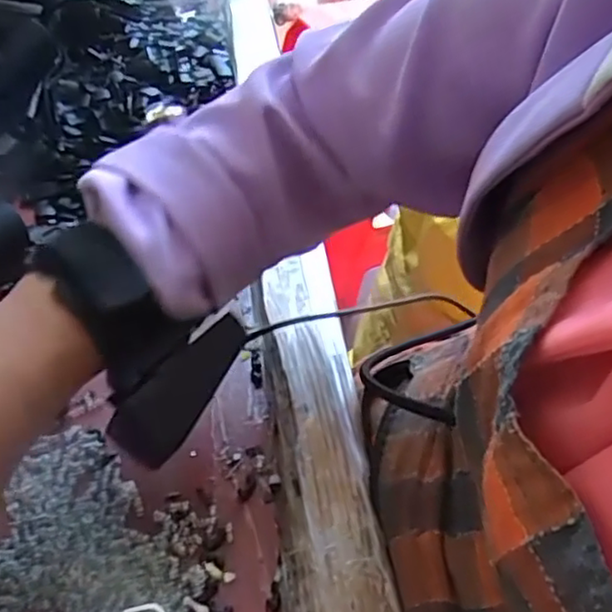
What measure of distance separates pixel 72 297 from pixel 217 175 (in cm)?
7.2

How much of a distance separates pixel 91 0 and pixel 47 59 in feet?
0.236

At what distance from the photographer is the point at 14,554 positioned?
275mm

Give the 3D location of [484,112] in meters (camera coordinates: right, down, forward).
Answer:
(0.064, -0.070, 0.239)

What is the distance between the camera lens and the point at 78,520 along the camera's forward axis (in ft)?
0.943

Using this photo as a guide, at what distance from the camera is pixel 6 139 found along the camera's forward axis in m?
0.474

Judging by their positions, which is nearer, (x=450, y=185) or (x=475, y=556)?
(x=475, y=556)

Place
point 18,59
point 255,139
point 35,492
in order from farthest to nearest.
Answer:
1. point 18,59
2. point 35,492
3. point 255,139

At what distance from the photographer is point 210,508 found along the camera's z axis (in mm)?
303

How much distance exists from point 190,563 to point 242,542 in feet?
0.080

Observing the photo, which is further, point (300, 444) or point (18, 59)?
point (18, 59)

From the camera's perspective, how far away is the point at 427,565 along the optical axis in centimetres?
25.5

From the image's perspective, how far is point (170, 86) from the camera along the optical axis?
552 millimetres

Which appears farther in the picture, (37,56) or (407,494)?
(37,56)

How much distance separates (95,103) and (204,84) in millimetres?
103

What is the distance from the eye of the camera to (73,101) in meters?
0.519

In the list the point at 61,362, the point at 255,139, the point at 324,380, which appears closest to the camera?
the point at 61,362

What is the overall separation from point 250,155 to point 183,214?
0.036m

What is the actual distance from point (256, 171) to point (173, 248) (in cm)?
4.6

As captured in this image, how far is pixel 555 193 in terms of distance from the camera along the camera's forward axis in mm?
201

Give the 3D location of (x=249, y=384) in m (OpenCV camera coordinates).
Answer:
(-0.031, 0.042, 0.359)

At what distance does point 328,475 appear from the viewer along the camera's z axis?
1.011 ft

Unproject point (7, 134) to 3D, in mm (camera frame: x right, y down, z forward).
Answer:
(-213, -123, 473)
